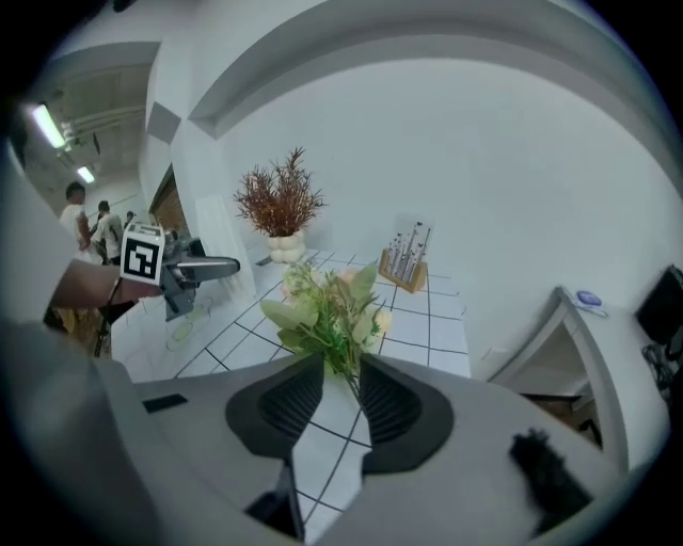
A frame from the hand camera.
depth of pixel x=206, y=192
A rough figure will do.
~67 cm

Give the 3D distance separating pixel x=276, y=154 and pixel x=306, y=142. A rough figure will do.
~15 cm

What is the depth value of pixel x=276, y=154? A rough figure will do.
~52 cm

